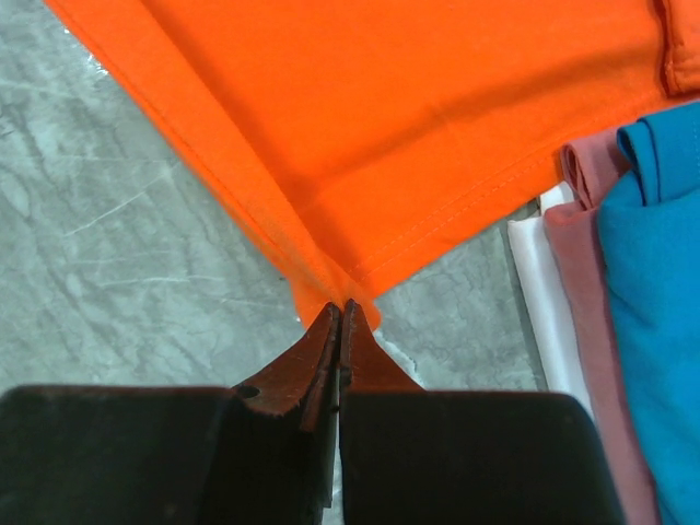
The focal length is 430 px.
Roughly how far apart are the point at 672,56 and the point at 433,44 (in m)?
0.099

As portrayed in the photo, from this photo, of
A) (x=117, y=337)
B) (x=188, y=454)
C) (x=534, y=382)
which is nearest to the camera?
(x=188, y=454)

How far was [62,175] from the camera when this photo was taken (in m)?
0.161

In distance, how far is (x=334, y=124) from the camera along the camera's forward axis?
0.167 m

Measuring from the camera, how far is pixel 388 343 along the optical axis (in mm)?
202

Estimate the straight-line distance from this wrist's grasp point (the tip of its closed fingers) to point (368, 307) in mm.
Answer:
34

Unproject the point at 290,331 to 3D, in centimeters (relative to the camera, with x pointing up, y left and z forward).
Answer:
(-3.2, 3.1, 19.3)

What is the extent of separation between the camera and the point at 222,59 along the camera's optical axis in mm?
156

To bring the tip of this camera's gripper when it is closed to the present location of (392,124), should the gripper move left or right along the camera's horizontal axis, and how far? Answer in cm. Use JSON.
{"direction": "right", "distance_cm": 1.8}

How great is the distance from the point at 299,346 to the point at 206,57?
0.115 meters

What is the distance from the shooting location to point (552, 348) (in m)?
0.194

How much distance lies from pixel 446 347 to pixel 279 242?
0.108 m

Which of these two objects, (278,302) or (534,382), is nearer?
(278,302)

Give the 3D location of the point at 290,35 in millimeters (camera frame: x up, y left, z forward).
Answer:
(82, 25, 156)

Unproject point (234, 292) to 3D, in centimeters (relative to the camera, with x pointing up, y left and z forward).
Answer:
(-1.4, 5.3, 18.4)

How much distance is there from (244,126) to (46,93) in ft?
0.230

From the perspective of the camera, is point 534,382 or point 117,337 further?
point 534,382

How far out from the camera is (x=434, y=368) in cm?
20.9

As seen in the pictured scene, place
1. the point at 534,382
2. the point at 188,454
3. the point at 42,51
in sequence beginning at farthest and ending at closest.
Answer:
the point at 534,382 → the point at 42,51 → the point at 188,454

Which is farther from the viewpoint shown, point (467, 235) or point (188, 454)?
point (467, 235)

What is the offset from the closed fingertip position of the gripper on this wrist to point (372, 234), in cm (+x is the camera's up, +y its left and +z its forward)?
(2.9, -1.1, 3.4)

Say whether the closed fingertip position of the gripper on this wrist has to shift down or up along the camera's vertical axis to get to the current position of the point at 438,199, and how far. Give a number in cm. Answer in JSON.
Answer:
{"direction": "up", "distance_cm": 4.4}

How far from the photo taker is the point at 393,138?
0.563 ft

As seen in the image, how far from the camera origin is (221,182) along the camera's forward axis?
0.438 ft

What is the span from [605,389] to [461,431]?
179 mm

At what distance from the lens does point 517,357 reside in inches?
8.45

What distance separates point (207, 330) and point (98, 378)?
0.052m
